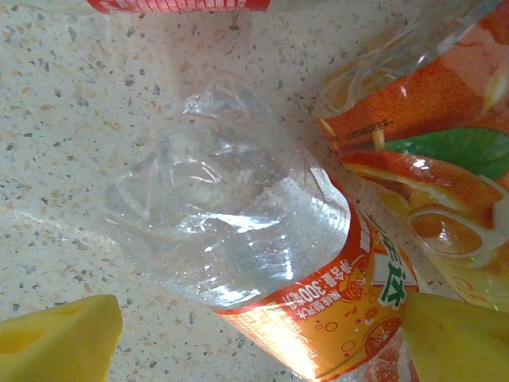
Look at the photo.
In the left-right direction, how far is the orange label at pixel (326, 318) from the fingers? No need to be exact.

It comes to 17 millimetres right.

